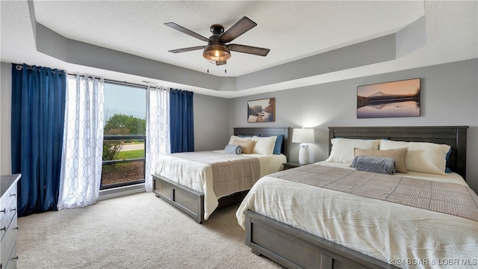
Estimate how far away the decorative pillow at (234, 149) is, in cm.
405.1
